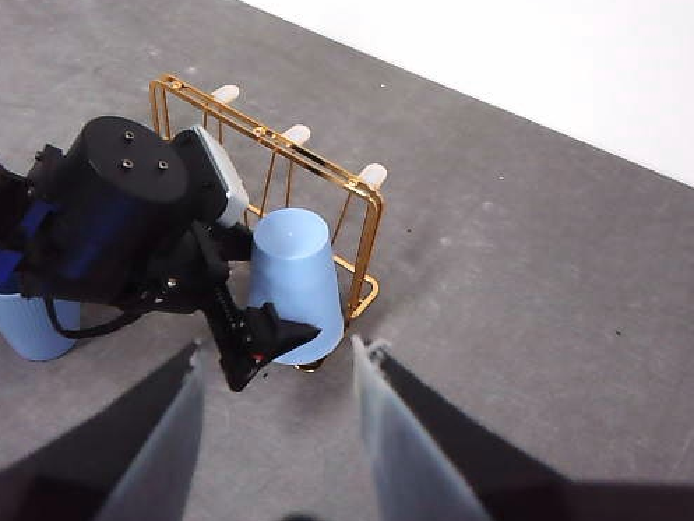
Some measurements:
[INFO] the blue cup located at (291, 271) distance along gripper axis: 28.3cm
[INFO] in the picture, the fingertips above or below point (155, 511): above
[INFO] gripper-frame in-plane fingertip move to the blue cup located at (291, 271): left by 0.1cm, then down by 10.5cm
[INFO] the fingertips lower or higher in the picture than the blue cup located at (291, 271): lower
